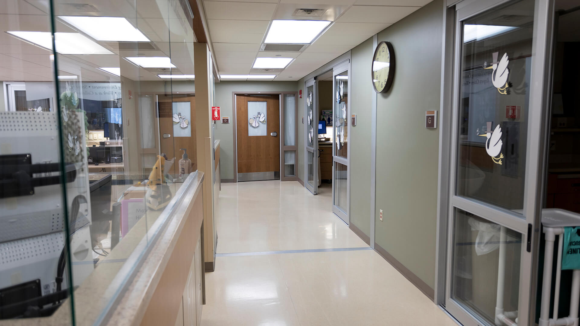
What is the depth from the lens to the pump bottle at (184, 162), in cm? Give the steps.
Edges: (182, 148), (184, 180)
True span across the view ≈ 21.3 cm
Apparent span = √((184 − 182)² + (180 − 148)²) = 32 px
Focal length ≈ 370 px
Depth = focal length × true span / apparent span = 370 × 21.3 / 32 = 246.3 cm
